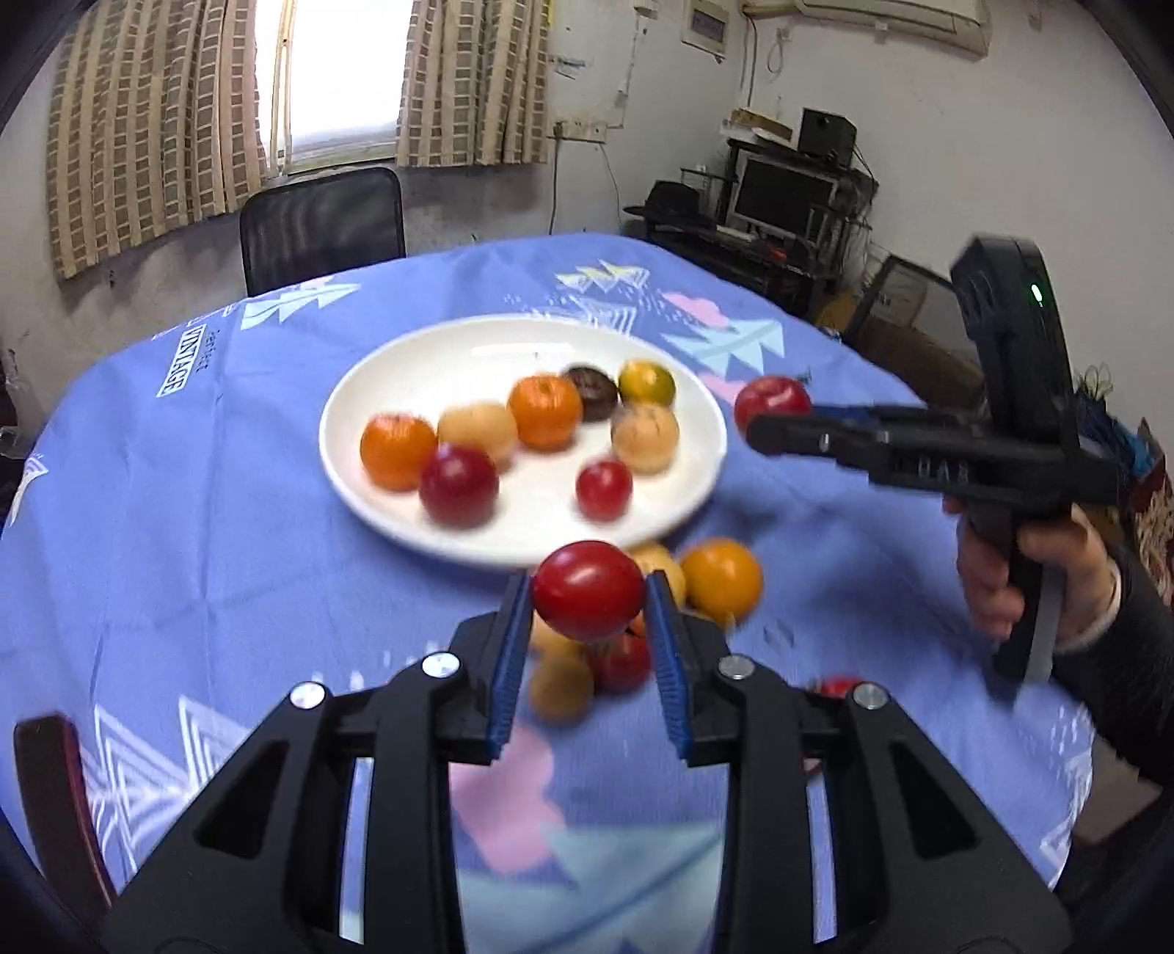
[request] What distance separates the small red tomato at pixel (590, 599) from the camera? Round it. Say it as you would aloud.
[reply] Eleven centimetres.
